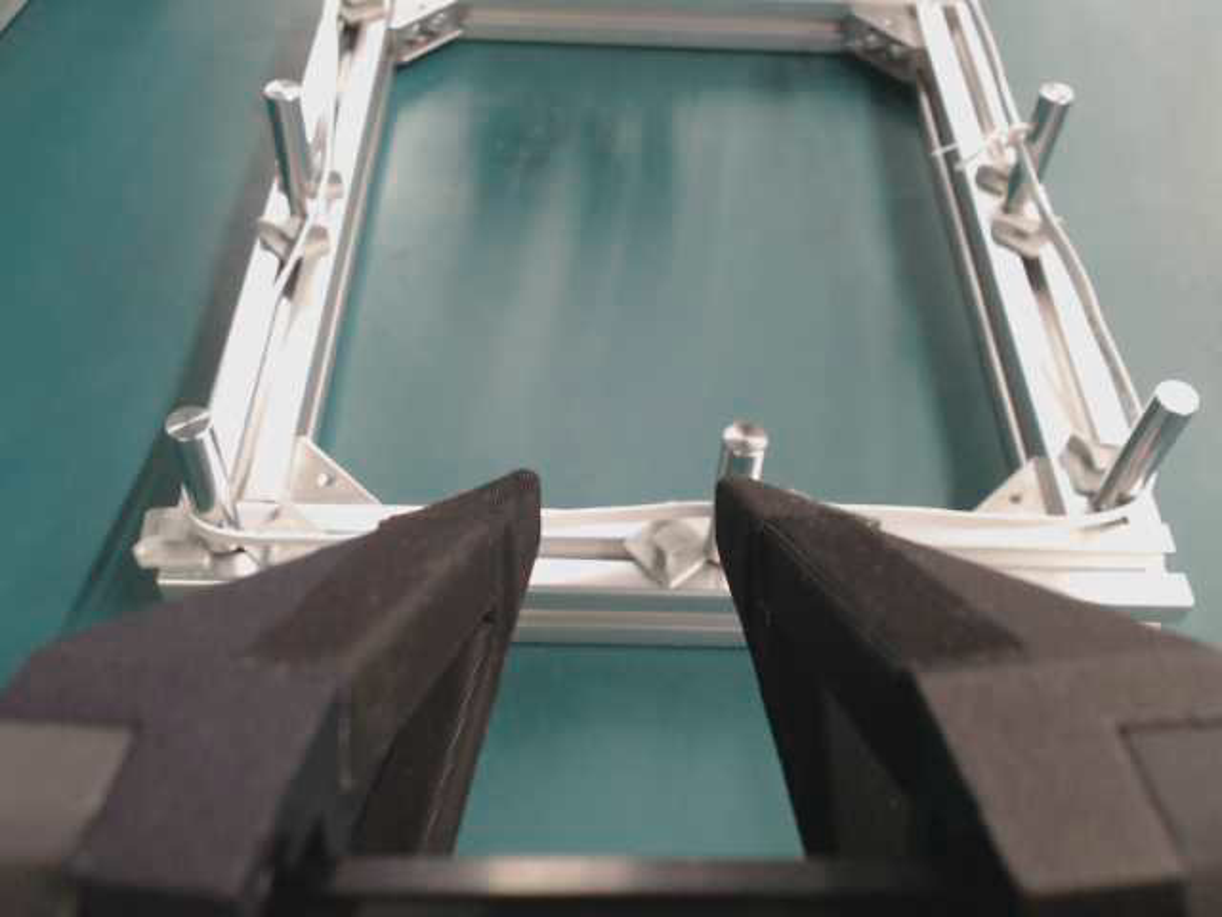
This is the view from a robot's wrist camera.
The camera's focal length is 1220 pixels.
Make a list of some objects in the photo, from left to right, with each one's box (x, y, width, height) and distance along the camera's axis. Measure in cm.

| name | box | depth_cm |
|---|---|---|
| silver aluminum frame | [136, 0, 1057, 644] | 37.8 |
| metal cylindrical peg | [164, 407, 73, 118] | 33.8 |
| white cable | [233, 97, 105, 383] | 45.5 |
| metal cylindrical peg | [263, 80, 54, 136] | 41.3 |
| metal cylindrical peg | [706, 420, 63, 142] | 32.3 |
| white cable | [966, 0, 176, 424] | 45.1 |
| metal cylindrical peg | [1004, 82, 71, 130] | 43.2 |
| metal cylindrical peg | [1092, 380, 107, 130] | 33.9 |

